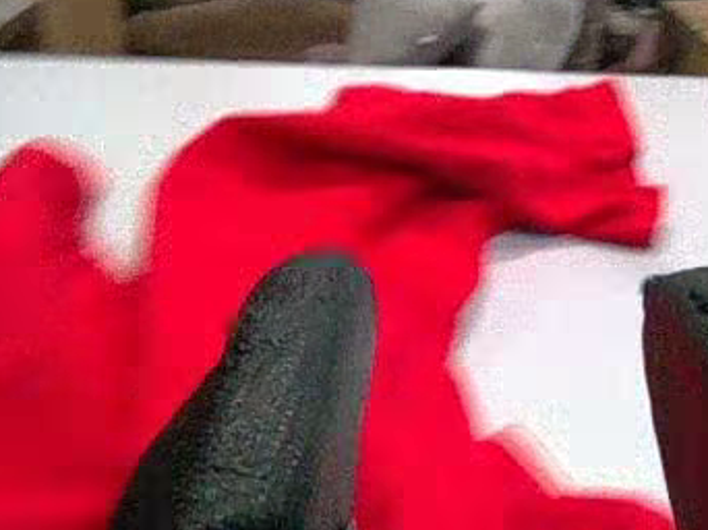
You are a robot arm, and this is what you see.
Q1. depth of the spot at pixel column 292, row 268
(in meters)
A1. 0.091 m

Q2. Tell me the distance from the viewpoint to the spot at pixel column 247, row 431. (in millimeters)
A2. 66 mm

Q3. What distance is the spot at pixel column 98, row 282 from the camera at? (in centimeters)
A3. 30.9 cm

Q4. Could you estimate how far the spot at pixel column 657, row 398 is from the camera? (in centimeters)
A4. 9.6 cm

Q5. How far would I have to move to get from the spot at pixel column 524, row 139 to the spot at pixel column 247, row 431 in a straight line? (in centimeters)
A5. 41.8 cm

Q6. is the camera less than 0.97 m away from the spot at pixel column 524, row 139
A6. yes

